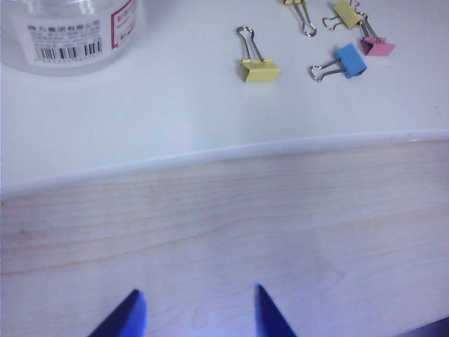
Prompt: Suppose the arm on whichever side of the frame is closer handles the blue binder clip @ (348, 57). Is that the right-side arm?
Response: yes

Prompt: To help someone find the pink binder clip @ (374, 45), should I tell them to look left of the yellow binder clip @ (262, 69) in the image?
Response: no

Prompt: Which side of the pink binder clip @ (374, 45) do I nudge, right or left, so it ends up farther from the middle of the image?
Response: left

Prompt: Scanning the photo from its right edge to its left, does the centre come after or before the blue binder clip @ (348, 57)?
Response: after

